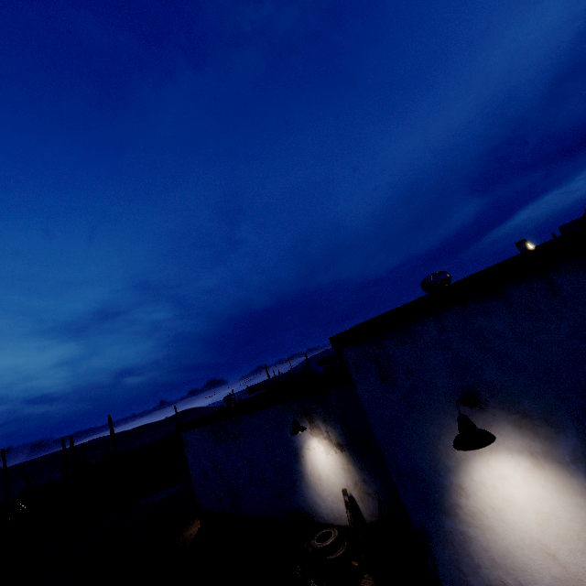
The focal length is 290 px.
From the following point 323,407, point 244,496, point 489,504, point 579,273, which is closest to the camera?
point 579,273

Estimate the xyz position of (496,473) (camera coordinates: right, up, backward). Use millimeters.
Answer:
(2545, -2259, -3660)

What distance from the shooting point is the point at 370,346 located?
15.5 feet

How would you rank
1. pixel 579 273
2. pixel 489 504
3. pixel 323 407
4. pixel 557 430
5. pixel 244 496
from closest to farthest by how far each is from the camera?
pixel 579 273
pixel 557 430
pixel 489 504
pixel 323 407
pixel 244 496

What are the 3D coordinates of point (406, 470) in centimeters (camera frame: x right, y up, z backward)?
(172, -269, -445)

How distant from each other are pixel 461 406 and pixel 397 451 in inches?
51.1

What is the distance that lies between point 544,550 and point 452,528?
100 centimetres

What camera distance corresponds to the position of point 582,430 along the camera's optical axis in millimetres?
3109

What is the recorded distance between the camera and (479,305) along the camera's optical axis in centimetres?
367

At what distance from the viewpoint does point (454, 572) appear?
13.4 ft

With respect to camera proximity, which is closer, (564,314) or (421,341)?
(564,314)

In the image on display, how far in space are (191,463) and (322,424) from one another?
8.11m

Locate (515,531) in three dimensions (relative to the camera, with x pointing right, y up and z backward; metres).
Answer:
(2.71, -2.91, -3.57)

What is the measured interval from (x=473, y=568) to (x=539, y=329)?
334 centimetres

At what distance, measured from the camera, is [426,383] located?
13.7 feet

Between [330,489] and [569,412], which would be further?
[330,489]

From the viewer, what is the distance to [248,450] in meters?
9.74

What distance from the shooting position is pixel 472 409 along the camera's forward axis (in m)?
3.79

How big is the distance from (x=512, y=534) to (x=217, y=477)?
1026 centimetres

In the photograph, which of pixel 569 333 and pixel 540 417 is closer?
pixel 569 333

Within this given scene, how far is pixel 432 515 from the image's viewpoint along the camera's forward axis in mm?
4227

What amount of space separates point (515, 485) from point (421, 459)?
1.11 meters

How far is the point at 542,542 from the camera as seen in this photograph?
11.1ft
